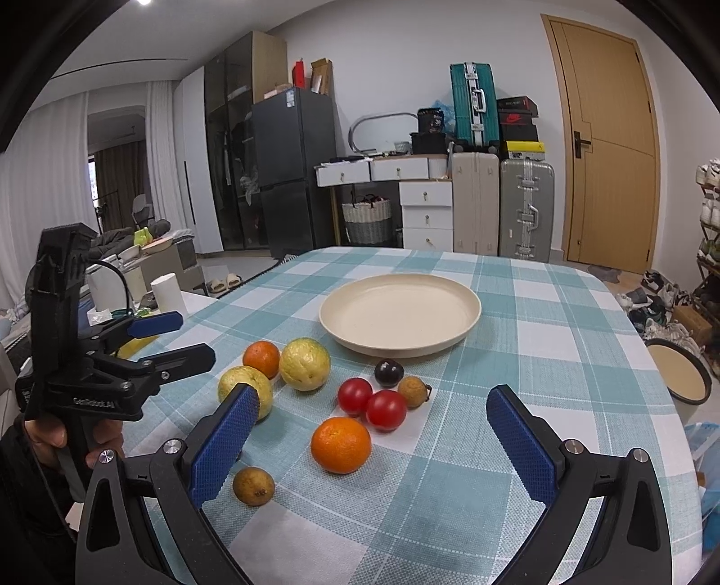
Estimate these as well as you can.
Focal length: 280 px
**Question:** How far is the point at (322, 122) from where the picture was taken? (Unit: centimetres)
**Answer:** 181.9 cm

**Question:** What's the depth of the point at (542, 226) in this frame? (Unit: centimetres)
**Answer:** 136.5 cm

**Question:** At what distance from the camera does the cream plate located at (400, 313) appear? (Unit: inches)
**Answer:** 13.9 in

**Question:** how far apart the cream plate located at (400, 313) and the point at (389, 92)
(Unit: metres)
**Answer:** 2.161 m

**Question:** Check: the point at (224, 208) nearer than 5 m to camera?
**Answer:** yes

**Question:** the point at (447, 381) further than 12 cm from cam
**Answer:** yes

